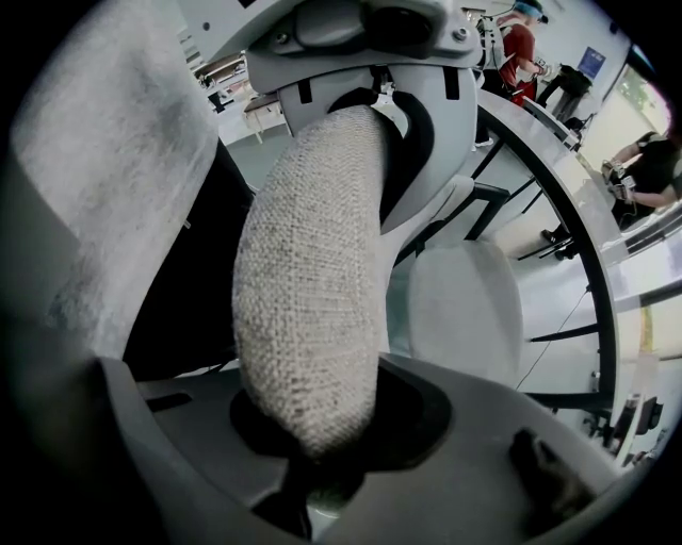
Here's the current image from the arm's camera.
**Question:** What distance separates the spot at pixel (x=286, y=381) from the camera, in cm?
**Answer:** About 4.9 centimeters

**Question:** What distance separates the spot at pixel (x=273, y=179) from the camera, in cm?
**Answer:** About 6.3 centimeters

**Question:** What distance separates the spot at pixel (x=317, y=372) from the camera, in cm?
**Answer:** About 5.3 centimeters

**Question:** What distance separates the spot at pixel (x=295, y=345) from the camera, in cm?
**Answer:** About 5.3 centimeters

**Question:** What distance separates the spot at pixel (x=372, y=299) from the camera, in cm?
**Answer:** About 7.3 centimeters

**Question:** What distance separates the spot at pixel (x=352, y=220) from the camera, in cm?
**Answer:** About 7.2 centimeters

